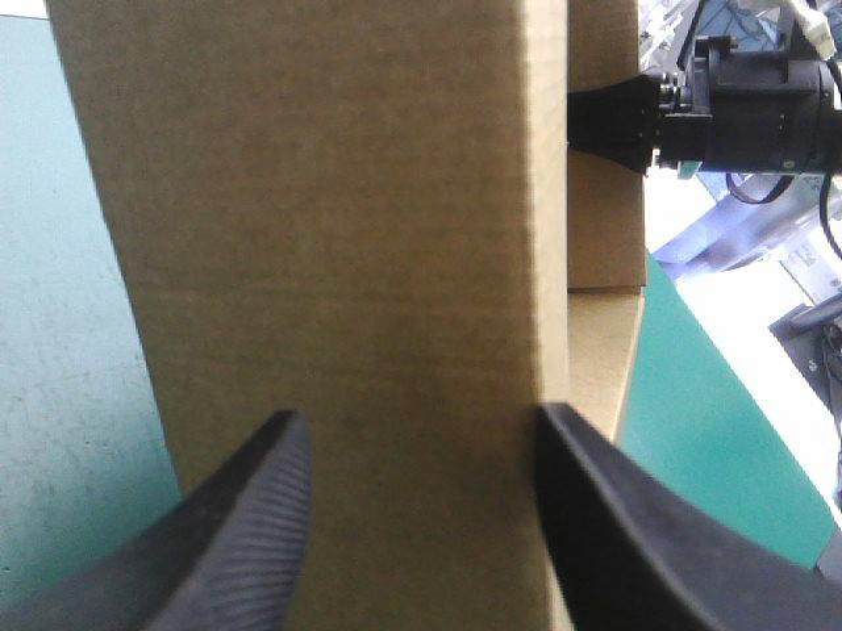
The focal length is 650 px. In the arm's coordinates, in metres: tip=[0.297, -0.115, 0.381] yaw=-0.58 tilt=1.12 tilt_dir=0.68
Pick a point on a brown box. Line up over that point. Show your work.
Brown box: pixel (329, 178)
Spot straight below the gripper: (379, 485)
Error right in the image ≈ -0.032 m
Error up in the image ≈ 0.036 m
Image right, in the arm's axes = (cos(yaw), sin(yaw)) = (cos(-0.58), sin(-0.58)) = (0.836, -0.548)
Image up, in the arm's axes = (-sin(yaw), cos(yaw)) = (0.548, 0.836)
Move = error right × image right + error up × image up = -0.032 × (0.836, -0.548) + 0.036 × (0.548, 0.836) = (-0.007, 0.048) m
New position = tip + move = (0.297, -0.115) + (-0.007, 0.048) = (0.290, -0.067) m
Distance to move = √((-0.007)² + 0.048²) = 0.049 m
Lined up before the move (within 0.02 m)? 0.049 ≥ 0.02, so no
